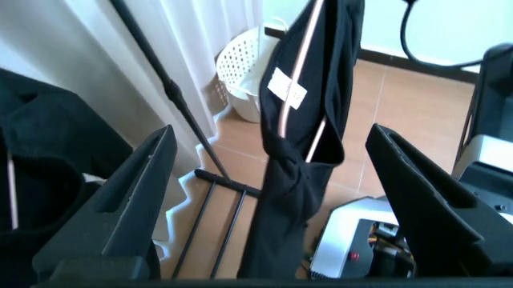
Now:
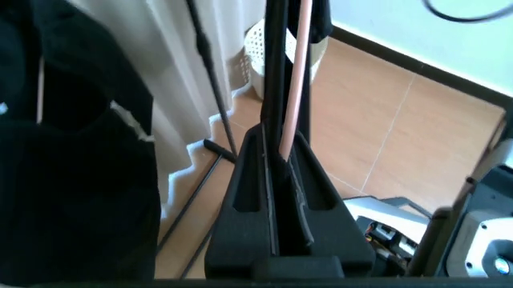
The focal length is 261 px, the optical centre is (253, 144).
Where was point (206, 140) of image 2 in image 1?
[197, 170]
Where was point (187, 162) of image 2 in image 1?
[182, 196]
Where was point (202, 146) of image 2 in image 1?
[194, 176]
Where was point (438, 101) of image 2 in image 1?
[413, 88]
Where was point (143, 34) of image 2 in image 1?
[112, 88]
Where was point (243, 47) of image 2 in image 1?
[216, 73]
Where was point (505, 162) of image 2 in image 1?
[479, 159]
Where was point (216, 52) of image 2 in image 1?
[188, 88]
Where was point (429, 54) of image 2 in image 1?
[394, 46]
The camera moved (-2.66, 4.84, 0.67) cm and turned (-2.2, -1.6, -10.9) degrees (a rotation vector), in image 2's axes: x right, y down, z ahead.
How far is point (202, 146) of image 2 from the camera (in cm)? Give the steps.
In image 1: (194, 176)
Lens distortion: small
Without the rotation = (194, 176) rotated by (2.2, 1.6, 10.9) degrees = (198, 155)
Shift in y = 155 - 146 = 9 px, too small to triangulate
Depth by eye ~ 140.4 cm
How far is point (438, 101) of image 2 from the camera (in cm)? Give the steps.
In image 1: (413, 88)
Lens distortion: small
Without the rotation = (413, 88) rotated by (2.2, 1.6, 10.9) degrees = (433, 109)
Shift in y = 109 - 101 = 8 px, too small to triangulate
Depth by eye ~ 143.5 cm
